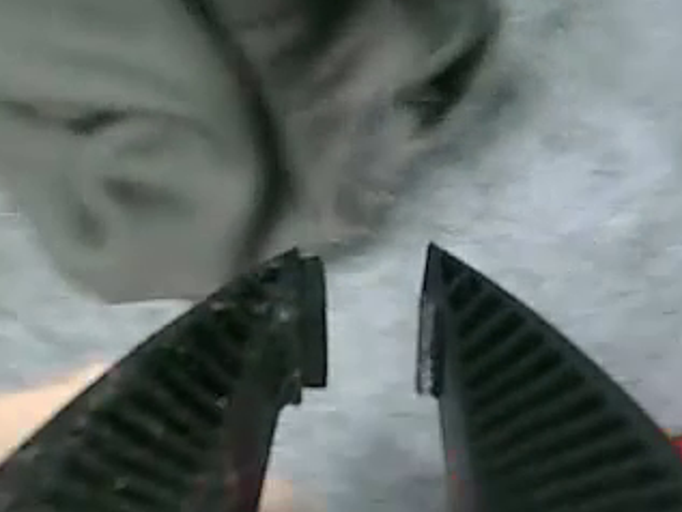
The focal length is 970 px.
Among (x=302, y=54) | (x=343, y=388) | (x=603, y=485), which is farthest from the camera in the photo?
(x=343, y=388)

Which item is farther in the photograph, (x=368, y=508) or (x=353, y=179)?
(x=368, y=508)

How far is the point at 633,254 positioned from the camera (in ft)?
0.691

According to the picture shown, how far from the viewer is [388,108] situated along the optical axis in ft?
0.641

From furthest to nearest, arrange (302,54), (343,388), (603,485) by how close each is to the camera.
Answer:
(343,388) > (302,54) > (603,485)

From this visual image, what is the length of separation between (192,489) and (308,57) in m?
0.115

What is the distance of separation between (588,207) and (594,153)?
1.2 centimetres

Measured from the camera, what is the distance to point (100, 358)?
236 mm

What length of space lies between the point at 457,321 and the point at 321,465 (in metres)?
0.127

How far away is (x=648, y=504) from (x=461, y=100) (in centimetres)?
11.9

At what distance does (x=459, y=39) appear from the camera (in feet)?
0.605

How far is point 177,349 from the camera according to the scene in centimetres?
11.4

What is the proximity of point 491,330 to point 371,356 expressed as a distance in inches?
4.32

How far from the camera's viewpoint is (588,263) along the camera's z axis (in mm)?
212

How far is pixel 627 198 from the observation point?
0.670ft

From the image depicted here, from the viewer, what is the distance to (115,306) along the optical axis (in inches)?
8.98

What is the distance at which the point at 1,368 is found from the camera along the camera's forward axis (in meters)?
0.241

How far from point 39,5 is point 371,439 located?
0.128 m

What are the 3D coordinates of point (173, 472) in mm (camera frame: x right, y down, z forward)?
(-16, 20, 96)

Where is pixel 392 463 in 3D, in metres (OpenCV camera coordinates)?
(0.012, 0.049, 0.237)

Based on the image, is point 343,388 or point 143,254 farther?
point 343,388

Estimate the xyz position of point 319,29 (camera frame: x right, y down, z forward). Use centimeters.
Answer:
(-0.4, -4.5, 19.0)
